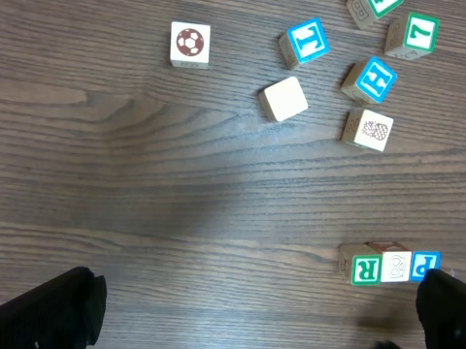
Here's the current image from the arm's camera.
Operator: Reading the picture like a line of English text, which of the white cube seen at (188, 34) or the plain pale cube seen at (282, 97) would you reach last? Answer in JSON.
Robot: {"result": "the plain pale cube"}
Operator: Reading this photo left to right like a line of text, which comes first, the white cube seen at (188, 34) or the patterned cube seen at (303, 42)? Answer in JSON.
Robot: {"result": "the white cube"}
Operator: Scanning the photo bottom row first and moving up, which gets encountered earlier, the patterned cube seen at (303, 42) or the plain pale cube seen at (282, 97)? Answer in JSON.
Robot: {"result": "the plain pale cube"}
